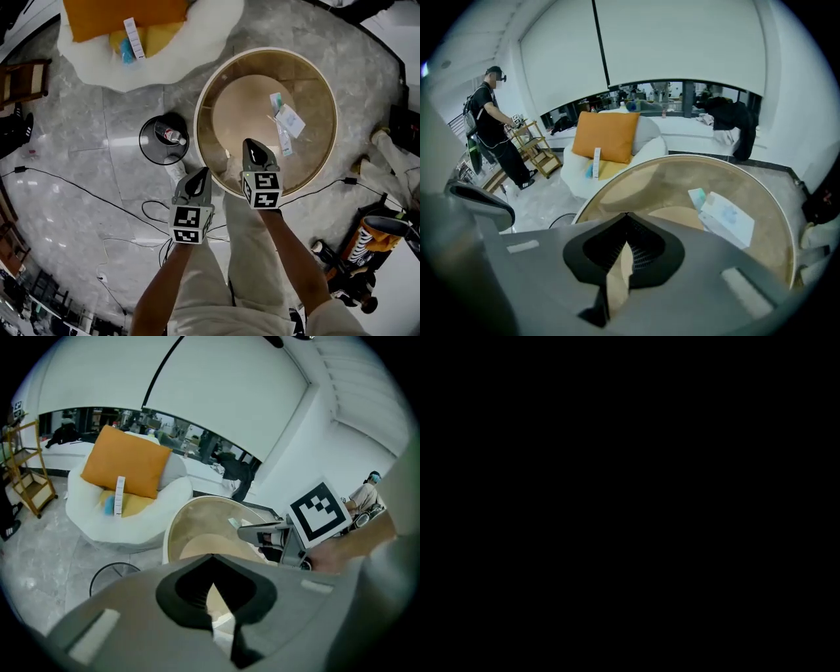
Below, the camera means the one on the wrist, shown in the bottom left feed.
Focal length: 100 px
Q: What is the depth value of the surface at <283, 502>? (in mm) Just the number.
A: 1919
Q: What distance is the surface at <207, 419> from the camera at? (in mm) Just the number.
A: 845
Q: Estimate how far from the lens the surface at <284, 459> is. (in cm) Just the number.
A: 121.6
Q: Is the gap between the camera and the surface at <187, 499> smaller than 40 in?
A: yep
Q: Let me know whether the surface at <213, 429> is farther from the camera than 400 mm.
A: yep
